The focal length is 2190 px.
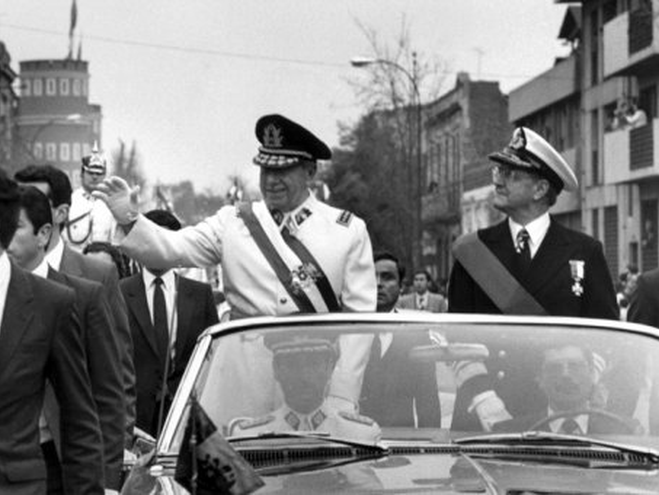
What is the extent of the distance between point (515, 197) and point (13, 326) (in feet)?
11.2

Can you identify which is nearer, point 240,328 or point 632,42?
point 240,328

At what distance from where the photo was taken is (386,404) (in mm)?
7124

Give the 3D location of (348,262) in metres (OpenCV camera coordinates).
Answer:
(0.09, 0.07, 9.84)

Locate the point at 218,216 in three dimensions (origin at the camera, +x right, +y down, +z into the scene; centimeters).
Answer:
(-50, -14, 992)

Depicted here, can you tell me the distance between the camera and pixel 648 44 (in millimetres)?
51960

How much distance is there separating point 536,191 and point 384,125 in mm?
60745

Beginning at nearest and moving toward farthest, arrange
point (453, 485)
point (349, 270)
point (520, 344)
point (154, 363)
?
point (453, 485)
point (520, 344)
point (349, 270)
point (154, 363)

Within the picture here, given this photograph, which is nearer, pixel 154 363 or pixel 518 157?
pixel 518 157

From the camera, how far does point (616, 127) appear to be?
57305 mm

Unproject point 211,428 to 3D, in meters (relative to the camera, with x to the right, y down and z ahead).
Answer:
(-0.32, 0.49, 5.90)

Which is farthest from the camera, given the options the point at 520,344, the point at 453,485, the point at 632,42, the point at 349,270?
the point at 632,42

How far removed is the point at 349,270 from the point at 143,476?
3.19m

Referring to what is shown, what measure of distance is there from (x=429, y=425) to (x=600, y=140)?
55958 millimetres

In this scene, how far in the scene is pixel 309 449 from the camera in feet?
22.1

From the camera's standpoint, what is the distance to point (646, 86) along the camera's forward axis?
5592 cm

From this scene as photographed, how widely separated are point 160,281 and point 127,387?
2951mm

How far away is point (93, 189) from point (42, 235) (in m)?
0.43

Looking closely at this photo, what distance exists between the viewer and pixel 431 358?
7.26 meters

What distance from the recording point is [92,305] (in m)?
8.17

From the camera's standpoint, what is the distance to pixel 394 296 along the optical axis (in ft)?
54.3

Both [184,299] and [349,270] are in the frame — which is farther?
[184,299]

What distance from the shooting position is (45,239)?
29.4 ft
